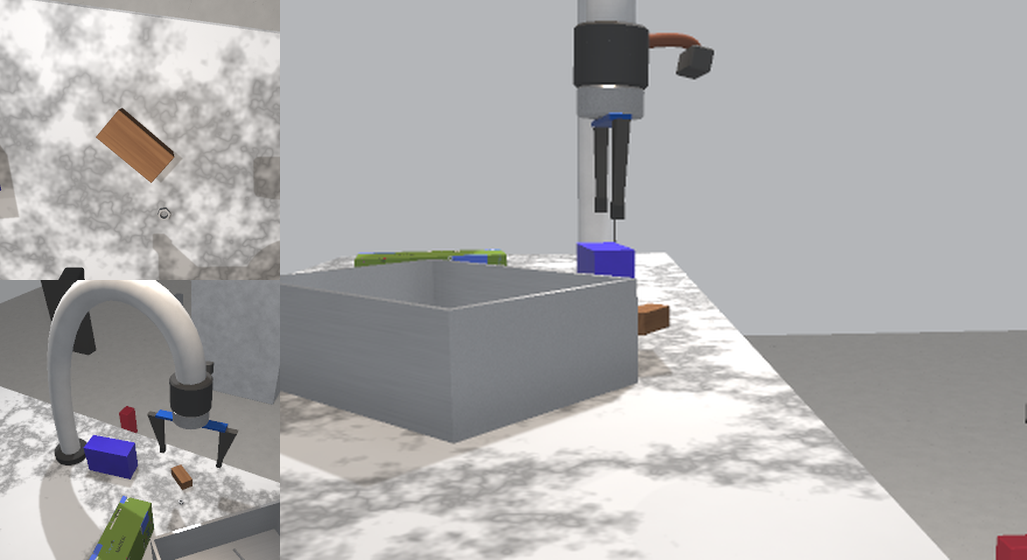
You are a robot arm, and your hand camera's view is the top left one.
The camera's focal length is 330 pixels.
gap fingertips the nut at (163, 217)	12.6 cm
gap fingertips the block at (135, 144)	11.8 cm
